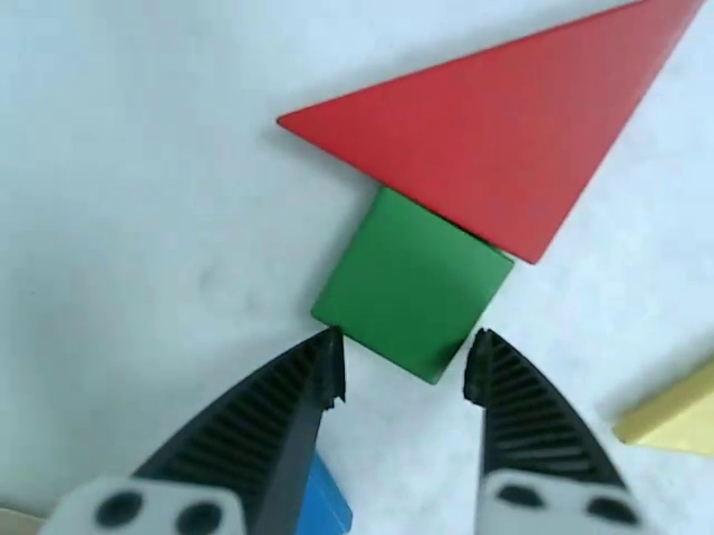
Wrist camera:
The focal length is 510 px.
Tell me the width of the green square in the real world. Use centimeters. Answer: Approximately 3.7 cm.
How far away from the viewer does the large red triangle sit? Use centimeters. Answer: Approximately 11.9 cm.
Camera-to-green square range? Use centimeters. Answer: Approximately 12.5 cm.
